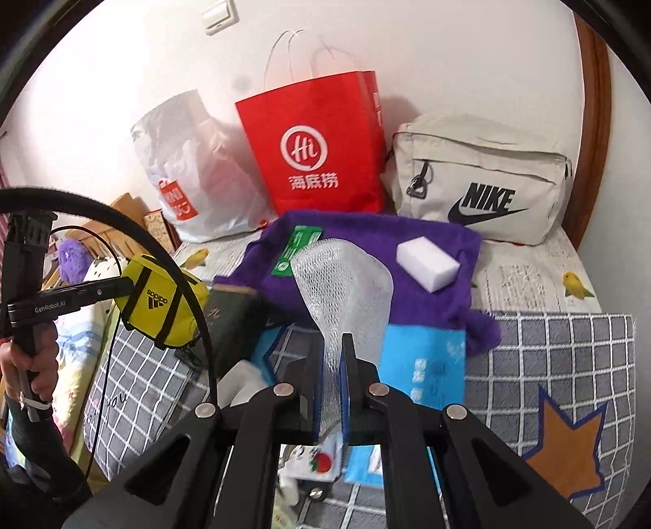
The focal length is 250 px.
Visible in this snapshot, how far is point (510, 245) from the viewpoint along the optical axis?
0.354 m

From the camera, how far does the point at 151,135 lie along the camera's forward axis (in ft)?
1.031

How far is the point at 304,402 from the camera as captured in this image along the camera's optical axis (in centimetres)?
7.2

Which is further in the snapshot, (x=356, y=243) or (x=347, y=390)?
(x=356, y=243)

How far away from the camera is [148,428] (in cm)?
24.0

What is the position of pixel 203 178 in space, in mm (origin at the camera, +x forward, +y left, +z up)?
(397, 237, 182)

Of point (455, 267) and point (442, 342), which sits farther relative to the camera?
point (455, 267)

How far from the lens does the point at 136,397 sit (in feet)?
0.903

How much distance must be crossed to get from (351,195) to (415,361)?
0.312 metres

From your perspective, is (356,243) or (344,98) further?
(356,243)

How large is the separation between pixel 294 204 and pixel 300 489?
1.545 ft

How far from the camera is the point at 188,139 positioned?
1.149ft

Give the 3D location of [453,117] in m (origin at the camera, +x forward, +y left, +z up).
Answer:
(0.327, -0.210, 0.271)

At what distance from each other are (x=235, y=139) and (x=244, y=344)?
1.681 feet

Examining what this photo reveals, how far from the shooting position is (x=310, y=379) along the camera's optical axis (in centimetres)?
8.3

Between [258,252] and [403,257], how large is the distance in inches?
9.23

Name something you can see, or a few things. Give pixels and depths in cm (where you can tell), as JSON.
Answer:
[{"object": "white sponge block", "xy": [427, 264], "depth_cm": 30.6}, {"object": "red paper bag", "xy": [317, 151], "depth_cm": 38.0}, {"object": "beige Nike bag", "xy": [484, 180], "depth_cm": 31.5}, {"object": "dark book", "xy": [232, 313], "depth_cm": 28.6}, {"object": "grey checked blanket", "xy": [549, 366]}, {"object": "pouch", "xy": [156, 301], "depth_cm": 19.7}]

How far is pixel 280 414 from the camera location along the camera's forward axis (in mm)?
69
